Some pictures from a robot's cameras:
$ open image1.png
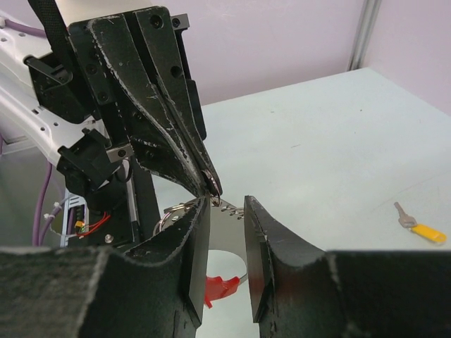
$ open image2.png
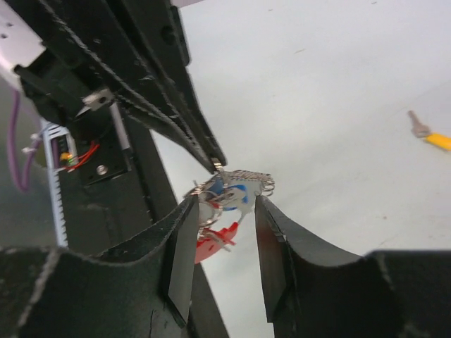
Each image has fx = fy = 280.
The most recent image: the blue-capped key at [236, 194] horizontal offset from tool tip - Right by 0.6 centimeters
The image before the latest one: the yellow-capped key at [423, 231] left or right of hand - Right
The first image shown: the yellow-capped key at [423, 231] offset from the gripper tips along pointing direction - 11.2 centimeters
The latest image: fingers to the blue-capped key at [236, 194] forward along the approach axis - 2.2 centimeters
